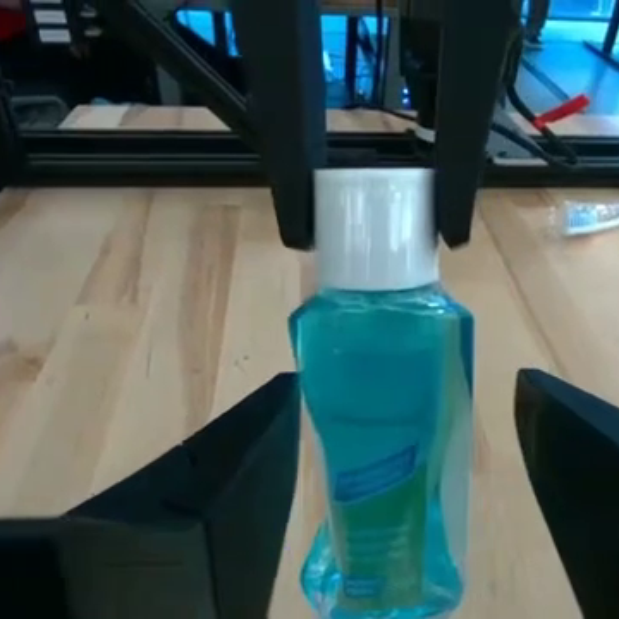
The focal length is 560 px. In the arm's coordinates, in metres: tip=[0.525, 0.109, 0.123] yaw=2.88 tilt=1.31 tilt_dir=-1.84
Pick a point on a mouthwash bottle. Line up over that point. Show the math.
Mouthwash bottle: at (382, 429)
Spot straight below the gripper: (420, 399)
Gap right in the image ≈ -0.007 m
Gap up in the image ≈ -0.007 m
Image right, in the arm's axes = (cos(yaw), sin(yaw)) = (cos(2.88), sin(2.88)) = (-0.966, 0.259)
Image up, in the arm's axes = (-sin(yaw), cos(yaw)) = (-0.259, -0.966)
Move = gap right × image right + gap up × image up = -0.007 × (-0.966, 0.259) + (-0.007) × (-0.259, -0.966) = (0.009, 0.005) m
New position = tip + move = (0.525, 0.109) + (0.009, 0.005) = (0.534, 0.114) m
Distance to move = √(0.009² + 0.005²) = 0.010 m
Lined up already (within 0.02 m)? 0.010 < 0.02, so yes
